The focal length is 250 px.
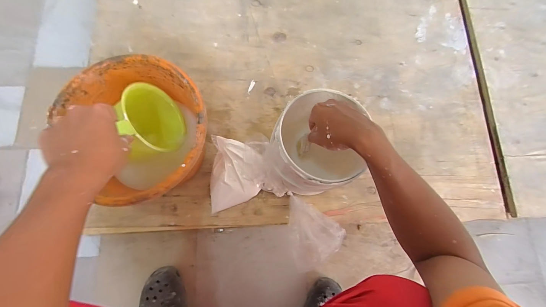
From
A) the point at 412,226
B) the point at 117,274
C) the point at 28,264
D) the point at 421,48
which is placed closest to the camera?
the point at 28,264

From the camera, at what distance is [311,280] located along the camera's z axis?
0.641 metres

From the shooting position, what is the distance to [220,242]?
2.129 ft

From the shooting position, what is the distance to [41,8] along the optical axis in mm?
767

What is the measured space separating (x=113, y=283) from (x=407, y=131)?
85.4 cm

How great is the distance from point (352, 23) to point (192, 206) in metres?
0.673

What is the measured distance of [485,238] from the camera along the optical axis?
2.122ft

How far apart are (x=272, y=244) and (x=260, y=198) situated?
14.5 cm

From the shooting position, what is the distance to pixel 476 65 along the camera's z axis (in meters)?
0.685

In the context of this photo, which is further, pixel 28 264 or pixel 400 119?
pixel 400 119

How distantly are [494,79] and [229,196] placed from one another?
0.766 metres

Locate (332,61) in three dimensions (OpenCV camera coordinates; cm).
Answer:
(16.7, -25.7, 69.0)

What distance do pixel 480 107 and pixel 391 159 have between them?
52.3 centimetres

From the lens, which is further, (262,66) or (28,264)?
(262,66)

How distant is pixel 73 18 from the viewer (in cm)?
78.7

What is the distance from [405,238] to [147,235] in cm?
60.2

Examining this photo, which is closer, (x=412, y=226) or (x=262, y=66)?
(x=412, y=226)

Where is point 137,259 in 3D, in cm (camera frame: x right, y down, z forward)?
(-35.2, 27.7, 64.1)

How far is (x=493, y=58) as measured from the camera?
69.1 centimetres

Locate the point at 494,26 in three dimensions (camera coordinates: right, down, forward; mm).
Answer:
(639, -366, 711)

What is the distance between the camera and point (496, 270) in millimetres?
655

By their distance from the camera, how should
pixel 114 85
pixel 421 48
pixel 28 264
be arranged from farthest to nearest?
1. pixel 421 48
2. pixel 114 85
3. pixel 28 264

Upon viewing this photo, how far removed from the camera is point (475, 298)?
0.251 meters
